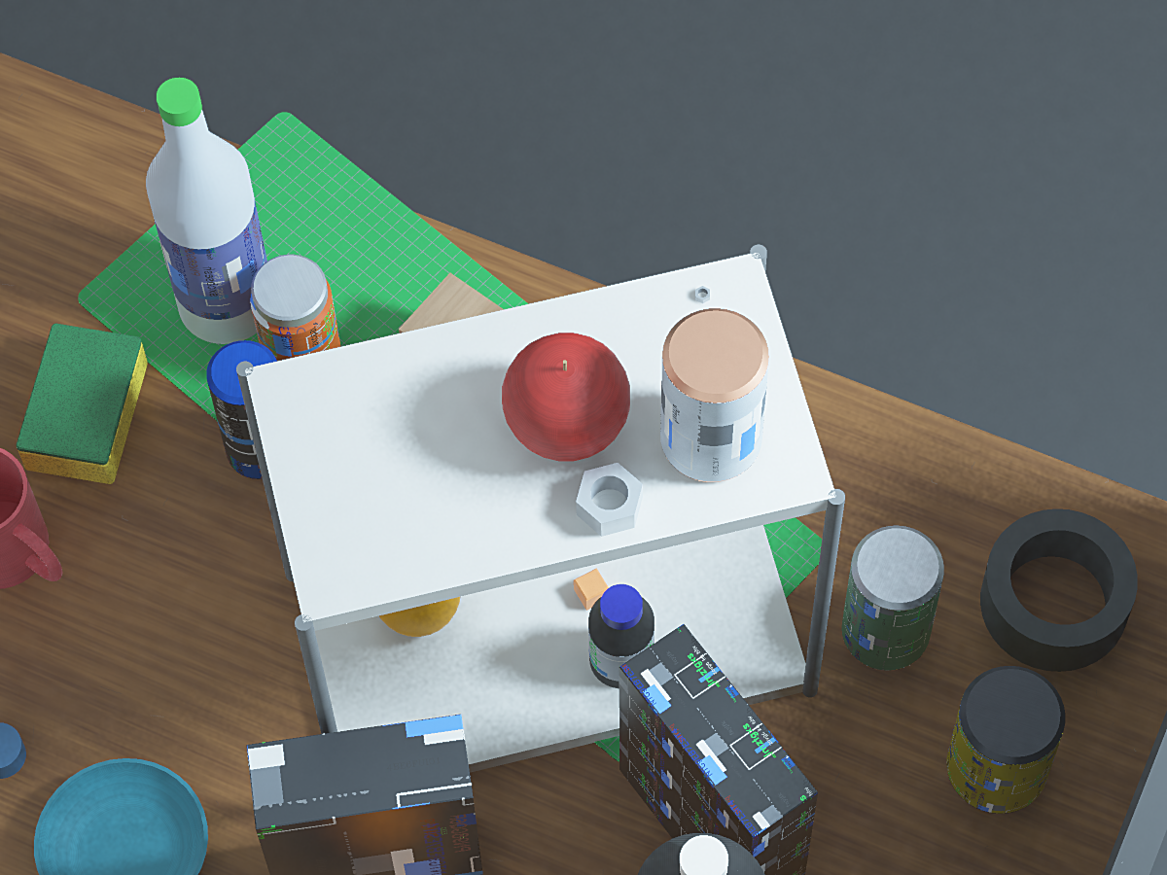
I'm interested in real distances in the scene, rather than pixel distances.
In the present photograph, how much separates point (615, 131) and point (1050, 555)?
40.66 inches

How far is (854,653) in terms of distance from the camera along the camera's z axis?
2362mm

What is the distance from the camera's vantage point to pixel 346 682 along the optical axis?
235.0 cm

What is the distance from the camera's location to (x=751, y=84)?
10.901 feet

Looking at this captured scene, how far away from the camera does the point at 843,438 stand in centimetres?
245.2

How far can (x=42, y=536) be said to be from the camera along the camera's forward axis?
239.6 cm

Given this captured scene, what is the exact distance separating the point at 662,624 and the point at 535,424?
38.9 centimetres

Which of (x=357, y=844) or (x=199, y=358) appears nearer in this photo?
(x=357, y=844)

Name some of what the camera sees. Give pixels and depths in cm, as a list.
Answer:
- sponge (82, 403): 242.8 cm
- can (713, 394): 195.6 cm

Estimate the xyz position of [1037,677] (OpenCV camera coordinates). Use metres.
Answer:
(0.319, 0.169, 2.245)

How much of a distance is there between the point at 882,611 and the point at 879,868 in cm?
19.0

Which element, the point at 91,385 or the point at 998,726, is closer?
the point at 998,726

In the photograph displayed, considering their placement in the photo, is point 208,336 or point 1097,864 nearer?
point 1097,864

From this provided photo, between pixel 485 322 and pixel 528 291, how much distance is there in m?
0.397

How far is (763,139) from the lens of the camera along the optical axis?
3293mm

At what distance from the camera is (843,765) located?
2.334m

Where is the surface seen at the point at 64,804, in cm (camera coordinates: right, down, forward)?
(-37.5, 26.6, 230.9)

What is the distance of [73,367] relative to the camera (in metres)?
2.442
